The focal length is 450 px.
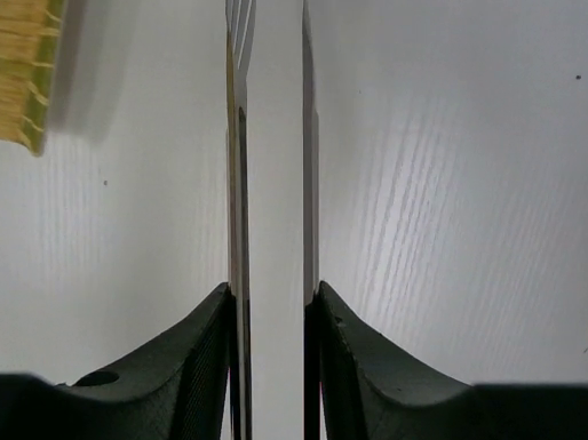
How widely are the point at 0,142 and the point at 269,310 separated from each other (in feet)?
0.654

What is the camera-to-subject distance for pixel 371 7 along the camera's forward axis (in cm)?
23.3

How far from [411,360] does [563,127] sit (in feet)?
0.677

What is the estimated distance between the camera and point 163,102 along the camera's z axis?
10.14 inches

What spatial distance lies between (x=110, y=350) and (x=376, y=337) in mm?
262

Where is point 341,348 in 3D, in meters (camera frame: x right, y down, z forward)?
(0.010, 0.026, 0.092)

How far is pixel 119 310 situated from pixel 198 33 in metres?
0.182

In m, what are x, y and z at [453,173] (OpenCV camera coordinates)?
(0.088, -0.026, 0.249)

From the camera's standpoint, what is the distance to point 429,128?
24.5 cm

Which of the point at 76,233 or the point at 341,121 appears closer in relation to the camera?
the point at 341,121

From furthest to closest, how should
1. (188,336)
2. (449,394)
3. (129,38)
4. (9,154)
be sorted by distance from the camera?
(9,154), (129,38), (188,336), (449,394)

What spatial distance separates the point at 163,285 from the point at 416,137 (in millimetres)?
180

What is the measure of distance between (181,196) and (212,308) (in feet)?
0.543

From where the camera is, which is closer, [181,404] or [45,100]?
[181,404]

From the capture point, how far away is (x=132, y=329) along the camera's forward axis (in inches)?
11.76

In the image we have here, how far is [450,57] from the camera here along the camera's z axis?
0.235 meters

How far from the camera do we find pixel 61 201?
281mm

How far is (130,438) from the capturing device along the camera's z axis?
48mm

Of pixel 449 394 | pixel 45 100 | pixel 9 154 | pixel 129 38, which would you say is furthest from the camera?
pixel 9 154

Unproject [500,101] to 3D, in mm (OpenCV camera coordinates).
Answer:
(108, -62, 237)

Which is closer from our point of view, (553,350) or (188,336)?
(188,336)

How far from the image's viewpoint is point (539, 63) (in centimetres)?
23.1

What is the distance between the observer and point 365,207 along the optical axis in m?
0.260
